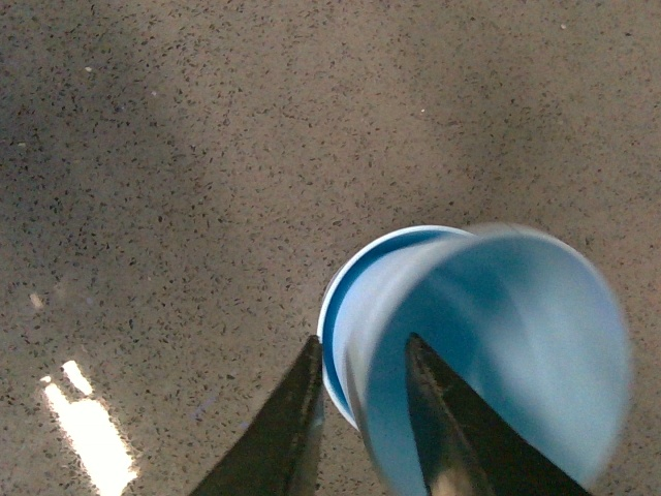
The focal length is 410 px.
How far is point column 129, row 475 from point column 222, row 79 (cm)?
20.0 cm
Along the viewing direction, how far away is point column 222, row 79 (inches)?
8.4 in
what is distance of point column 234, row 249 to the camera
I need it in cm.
20.7 cm
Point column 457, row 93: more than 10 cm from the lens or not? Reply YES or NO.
YES
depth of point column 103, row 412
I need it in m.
0.191 m
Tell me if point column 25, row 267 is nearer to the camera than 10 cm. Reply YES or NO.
NO
